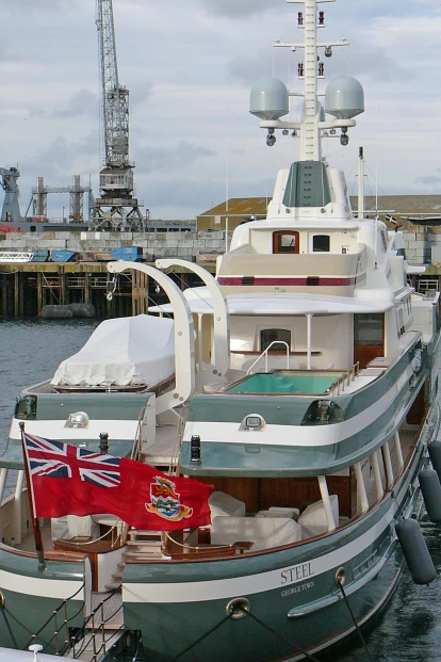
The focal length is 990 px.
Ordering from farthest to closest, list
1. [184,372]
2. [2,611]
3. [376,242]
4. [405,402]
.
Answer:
[376,242], [405,402], [184,372], [2,611]

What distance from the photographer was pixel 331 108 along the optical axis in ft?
84.3

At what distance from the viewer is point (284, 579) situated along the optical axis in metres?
12.9

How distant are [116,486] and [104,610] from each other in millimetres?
1588

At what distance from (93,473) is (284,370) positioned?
6081 mm

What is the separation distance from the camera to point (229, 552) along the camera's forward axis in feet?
42.3

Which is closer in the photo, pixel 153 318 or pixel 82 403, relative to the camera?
pixel 82 403

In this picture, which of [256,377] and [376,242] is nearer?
[256,377]

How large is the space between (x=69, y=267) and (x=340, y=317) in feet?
200

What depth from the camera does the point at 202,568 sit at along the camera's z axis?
12371 mm

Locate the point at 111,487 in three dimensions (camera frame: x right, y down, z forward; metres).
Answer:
(-1.39, 2.00, 12.68)

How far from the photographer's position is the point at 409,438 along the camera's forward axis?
23858 millimetres

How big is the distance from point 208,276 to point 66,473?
241 inches

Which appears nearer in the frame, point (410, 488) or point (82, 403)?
point (82, 403)

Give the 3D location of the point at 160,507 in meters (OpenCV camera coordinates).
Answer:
(-0.77, 2.27, 12.77)

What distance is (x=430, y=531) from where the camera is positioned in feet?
71.5

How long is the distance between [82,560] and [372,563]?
492 centimetres

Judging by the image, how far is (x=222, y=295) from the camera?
689 inches

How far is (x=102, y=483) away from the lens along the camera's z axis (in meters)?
12.7

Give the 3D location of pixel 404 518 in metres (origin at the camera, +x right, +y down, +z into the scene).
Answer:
(3.38, 3.44, 18.26)

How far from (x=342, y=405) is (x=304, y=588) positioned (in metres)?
2.65

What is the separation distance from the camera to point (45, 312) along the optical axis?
76391 millimetres

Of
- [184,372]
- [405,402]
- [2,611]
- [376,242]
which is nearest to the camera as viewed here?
[2,611]
